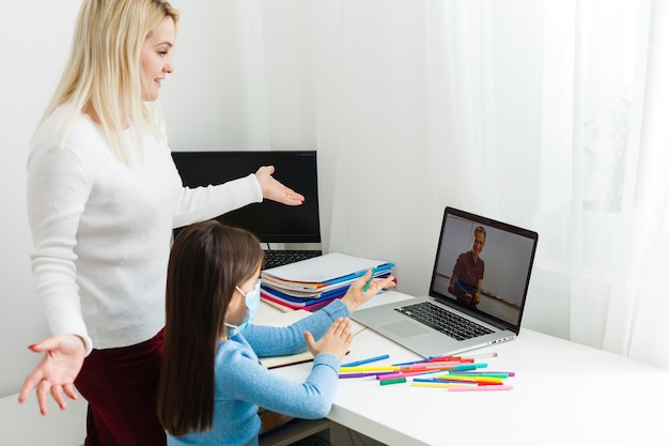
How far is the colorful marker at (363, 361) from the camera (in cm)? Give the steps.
Opposite edges: (342, 366), (389, 356)
Real size across the line of sight ≈ 9.9 cm
Apparent size = √((389 - 342)² + (366 - 356)²) = 48 px
Focal length ≈ 750 px
Depth = focal length × real size / apparent size = 750 × 9.9 / 48 = 154.7 cm
